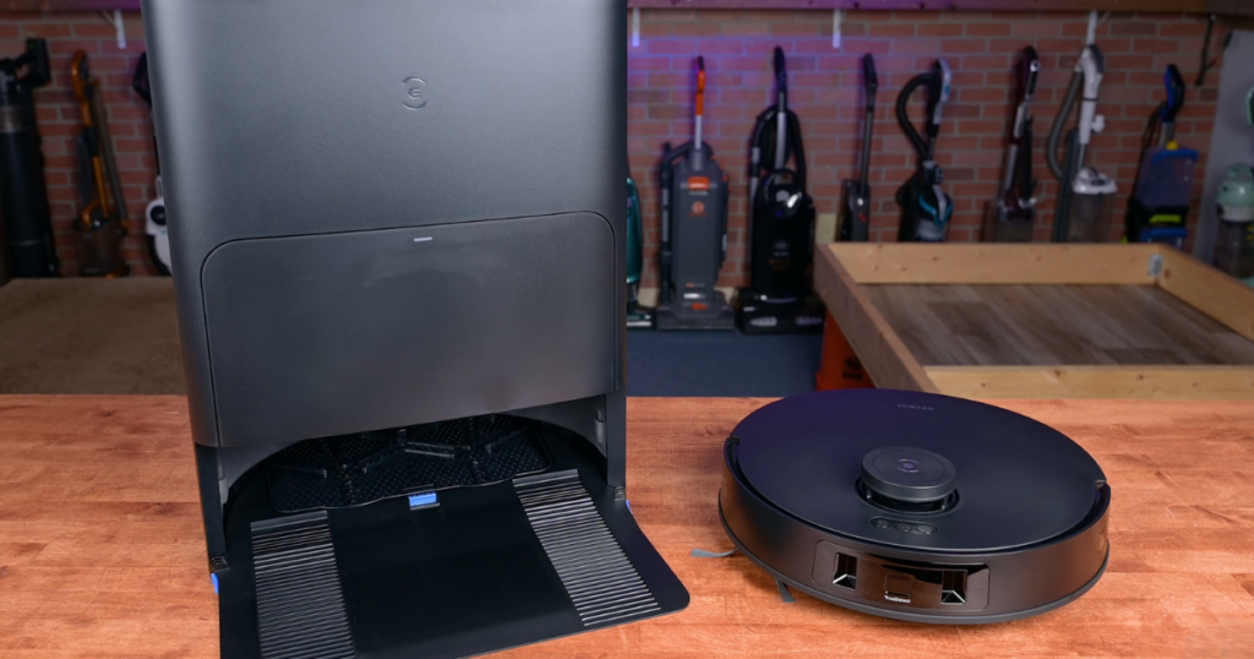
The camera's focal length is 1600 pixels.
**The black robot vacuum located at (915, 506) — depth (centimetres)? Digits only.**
144

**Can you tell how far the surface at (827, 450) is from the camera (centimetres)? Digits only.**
149

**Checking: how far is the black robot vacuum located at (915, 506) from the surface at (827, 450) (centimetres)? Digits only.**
10

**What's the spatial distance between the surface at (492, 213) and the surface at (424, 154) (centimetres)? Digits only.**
8

